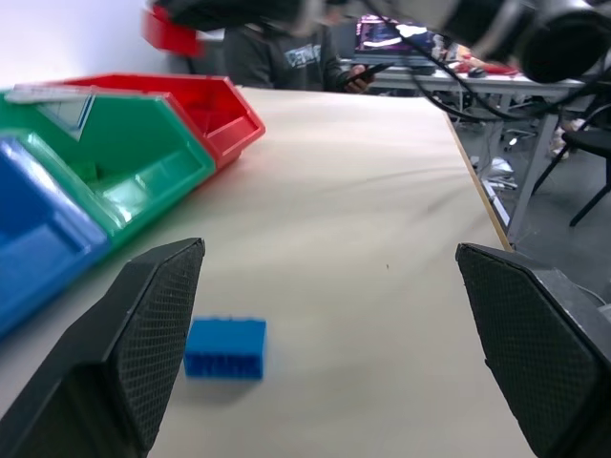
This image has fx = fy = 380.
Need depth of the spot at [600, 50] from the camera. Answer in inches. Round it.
10
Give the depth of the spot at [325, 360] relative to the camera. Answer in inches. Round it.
6
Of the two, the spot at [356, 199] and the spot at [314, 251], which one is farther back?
spot at [356, 199]
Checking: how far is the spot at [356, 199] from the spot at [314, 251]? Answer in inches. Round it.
4
